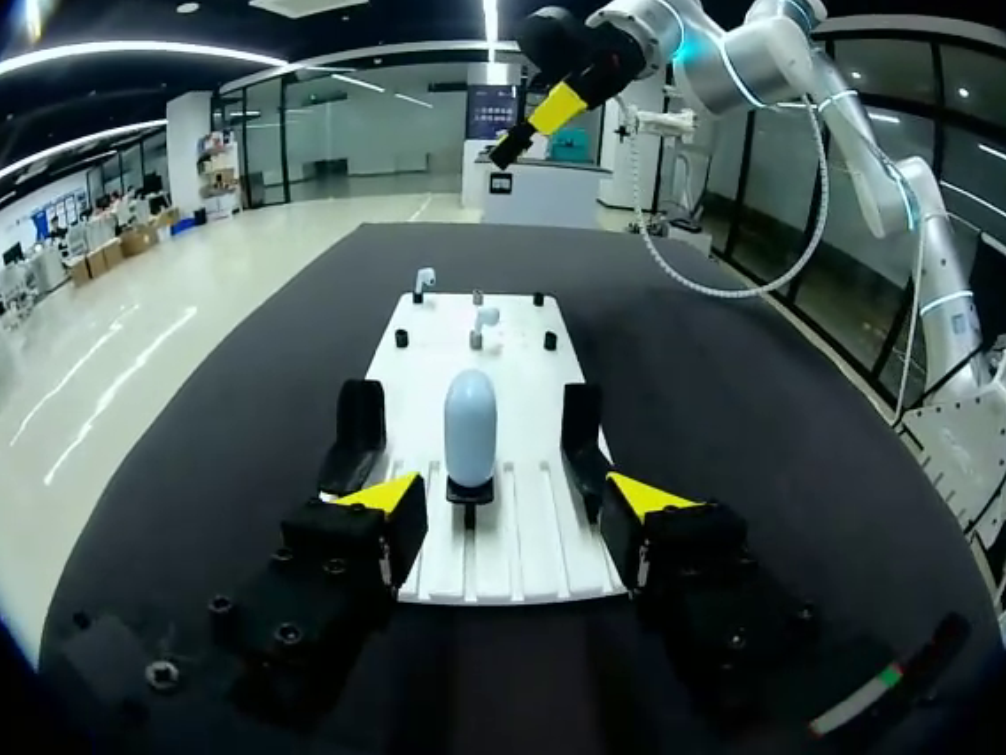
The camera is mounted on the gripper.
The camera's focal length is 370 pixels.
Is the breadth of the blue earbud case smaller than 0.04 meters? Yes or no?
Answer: yes
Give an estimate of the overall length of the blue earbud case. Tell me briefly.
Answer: It measures roughly 0.052 meters.
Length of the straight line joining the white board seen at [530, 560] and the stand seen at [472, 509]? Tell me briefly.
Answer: roughly 0.037 meters
